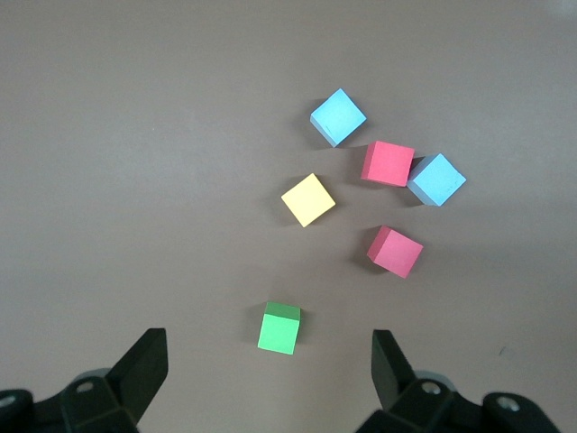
Which of the red block at [388, 161] or the green block at [281, 320] would come nearer the other if slid leftward in the camera's view? the red block
Where would you grab the red foam cube at [393, 252], its left or right side, to pull it in toward the middle of the image? left
Which way would a fan aimed from the green block at [281, 320] at the red block at [388, 161] push the air, right or left as seen by the camera? right
Want the red foam cube at [393, 252] farther from the image centre? Push it from which side, right or left? left
